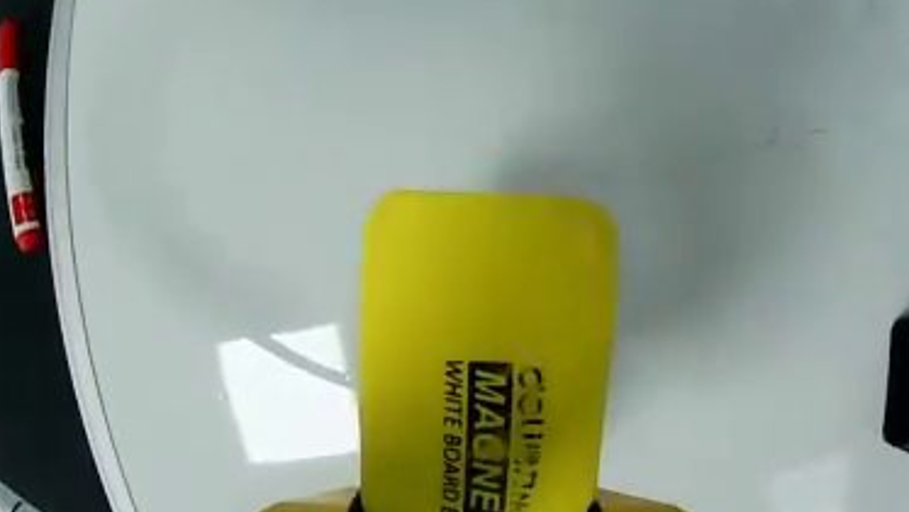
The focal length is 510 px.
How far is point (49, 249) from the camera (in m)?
0.190
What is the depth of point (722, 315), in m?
0.200
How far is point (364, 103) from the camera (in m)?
0.192
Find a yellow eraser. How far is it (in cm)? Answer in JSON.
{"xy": [488, 288], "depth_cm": 9.5}
